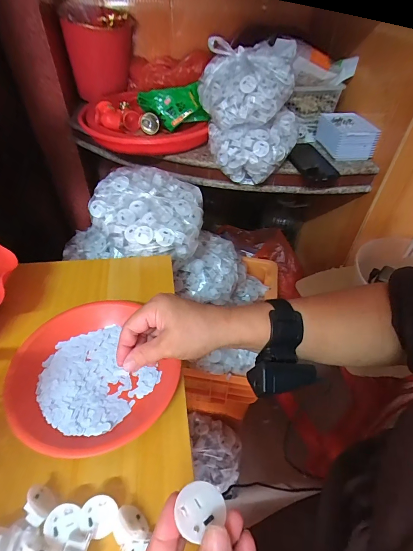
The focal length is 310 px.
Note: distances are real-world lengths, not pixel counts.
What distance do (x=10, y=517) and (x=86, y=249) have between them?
45.7cm

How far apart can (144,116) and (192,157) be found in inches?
5.90

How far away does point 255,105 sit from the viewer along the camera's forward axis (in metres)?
0.602

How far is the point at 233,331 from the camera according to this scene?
31.2cm

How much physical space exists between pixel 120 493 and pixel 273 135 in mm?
657

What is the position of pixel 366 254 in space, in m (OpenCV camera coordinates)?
(0.331, -0.043, 0.634)

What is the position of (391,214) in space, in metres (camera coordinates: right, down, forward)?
(0.455, -0.150, 0.750)

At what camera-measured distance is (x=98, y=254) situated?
619mm

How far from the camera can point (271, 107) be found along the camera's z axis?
61.0cm

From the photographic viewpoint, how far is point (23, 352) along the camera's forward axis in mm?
376

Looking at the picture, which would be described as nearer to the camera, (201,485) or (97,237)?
(201,485)

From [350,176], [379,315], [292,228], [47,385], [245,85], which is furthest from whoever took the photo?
[292,228]

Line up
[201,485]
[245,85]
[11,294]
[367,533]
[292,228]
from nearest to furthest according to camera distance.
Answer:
[201,485] < [367,533] < [11,294] < [245,85] < [292,228]

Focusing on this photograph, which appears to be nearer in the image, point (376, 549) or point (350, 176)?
point (376, 549)

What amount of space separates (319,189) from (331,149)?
93mm

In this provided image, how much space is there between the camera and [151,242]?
0.540 metres

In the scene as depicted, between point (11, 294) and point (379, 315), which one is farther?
point (11, 294)

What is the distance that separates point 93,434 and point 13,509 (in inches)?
3.42

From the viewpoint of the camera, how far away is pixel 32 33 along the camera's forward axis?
68.5cm

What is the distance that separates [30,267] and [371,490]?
0.537 metres

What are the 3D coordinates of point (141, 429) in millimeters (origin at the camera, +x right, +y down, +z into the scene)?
(-69, 164, 325)

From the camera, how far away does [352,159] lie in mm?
740

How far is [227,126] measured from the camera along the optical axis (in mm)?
640
